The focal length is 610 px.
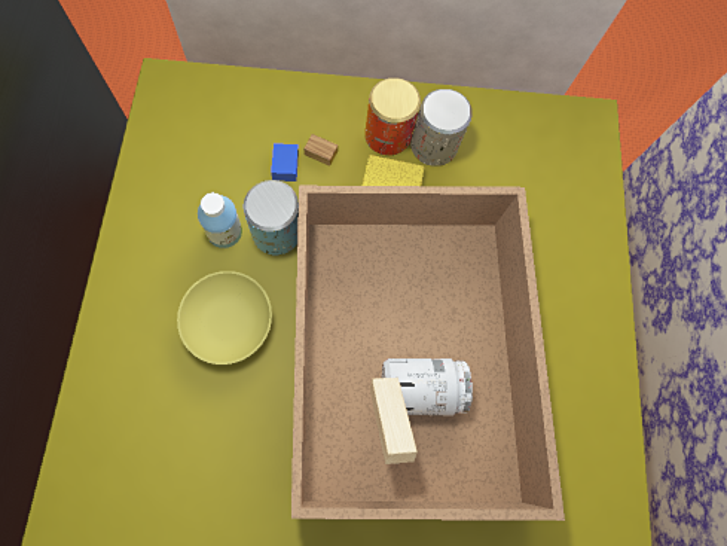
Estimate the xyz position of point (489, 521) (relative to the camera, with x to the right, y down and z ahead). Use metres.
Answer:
(0.159, 0.314, 0.817)

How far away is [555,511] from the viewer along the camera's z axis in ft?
2.332

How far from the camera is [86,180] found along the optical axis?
1053mm

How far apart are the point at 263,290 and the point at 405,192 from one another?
237 mm

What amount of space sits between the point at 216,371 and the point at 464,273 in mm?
380

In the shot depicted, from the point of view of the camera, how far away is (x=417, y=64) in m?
1.228

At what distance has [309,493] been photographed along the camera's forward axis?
809 millimetres

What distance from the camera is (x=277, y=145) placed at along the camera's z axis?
918mm

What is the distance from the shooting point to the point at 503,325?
88.7 cm

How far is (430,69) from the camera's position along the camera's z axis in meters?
1.240

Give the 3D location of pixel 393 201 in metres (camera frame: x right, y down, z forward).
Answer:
(0.040, -0.098, 0.833)

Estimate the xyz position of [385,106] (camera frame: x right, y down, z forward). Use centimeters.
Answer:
(3.2, -23.7, 85.5)

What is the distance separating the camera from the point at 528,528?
818mm

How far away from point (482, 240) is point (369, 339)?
227 millimetres

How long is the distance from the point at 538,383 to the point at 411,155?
0.399 metres

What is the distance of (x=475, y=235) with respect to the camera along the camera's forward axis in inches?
36.33

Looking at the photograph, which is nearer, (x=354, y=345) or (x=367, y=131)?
(x=354, y=345)

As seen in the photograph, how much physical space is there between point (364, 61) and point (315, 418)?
0.745 metres

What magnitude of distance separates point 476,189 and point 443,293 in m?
0.164
